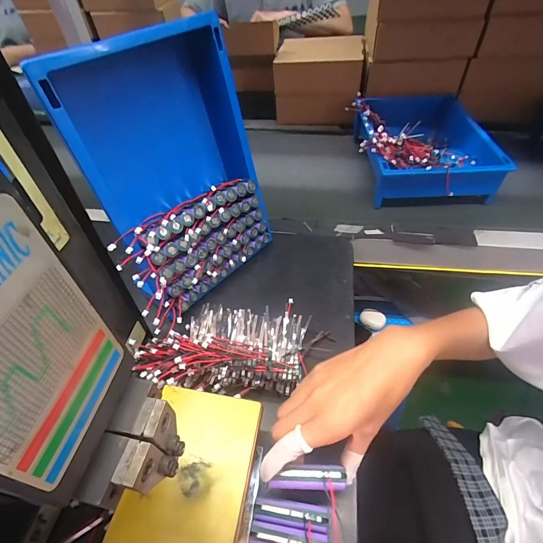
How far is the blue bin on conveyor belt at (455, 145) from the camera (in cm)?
66.9
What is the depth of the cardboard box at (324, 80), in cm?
86.9
